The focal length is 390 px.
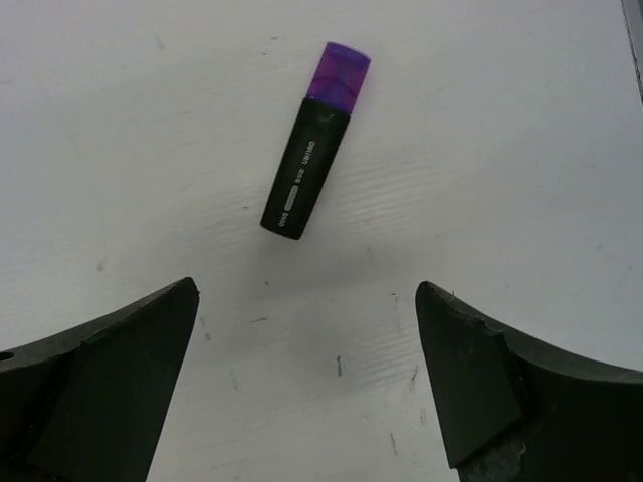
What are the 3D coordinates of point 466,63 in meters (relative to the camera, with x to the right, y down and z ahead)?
(0.081, -0.103, 0.219)

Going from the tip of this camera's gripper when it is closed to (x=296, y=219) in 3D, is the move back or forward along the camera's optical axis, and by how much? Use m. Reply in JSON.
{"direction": "forward", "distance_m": 0.066}

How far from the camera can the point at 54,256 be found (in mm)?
223

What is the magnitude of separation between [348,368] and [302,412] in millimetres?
39

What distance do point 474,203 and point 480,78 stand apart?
0.070 m

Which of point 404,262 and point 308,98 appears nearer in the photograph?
point 308,98

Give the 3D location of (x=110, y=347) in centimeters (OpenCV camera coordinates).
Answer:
(-4.9, 2.3, 9.0)

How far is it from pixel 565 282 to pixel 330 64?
18.4 centimetres

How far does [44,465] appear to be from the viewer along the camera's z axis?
0.073 meters

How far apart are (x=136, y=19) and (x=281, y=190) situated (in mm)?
123

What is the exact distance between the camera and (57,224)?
22.1 centimetres

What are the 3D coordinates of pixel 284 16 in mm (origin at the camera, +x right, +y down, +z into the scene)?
(-20, -126, 214)

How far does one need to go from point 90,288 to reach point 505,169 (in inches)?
9.79

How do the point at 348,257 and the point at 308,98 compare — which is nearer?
the point at 308,98

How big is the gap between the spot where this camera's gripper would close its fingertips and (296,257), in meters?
0.079

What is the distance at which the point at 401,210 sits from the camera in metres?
0.225

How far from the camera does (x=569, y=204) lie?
0.226m

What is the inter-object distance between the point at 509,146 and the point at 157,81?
0.201 metres

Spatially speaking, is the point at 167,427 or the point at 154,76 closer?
the point at 154,76

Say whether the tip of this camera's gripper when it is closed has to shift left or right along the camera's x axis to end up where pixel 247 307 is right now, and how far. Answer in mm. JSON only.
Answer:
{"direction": "left", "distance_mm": 37}

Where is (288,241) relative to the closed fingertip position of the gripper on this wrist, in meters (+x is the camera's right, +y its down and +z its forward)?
(-0.013, -0.020, 0.076)

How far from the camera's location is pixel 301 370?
9.21 inches

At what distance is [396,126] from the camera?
221 millimetres

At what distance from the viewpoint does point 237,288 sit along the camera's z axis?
0.228m

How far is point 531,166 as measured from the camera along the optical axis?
224mm
